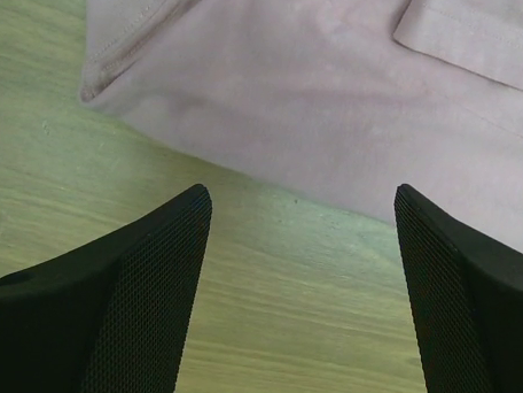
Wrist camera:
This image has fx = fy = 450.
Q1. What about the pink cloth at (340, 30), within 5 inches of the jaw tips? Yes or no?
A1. yes

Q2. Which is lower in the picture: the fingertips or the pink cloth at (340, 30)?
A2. the fingertips

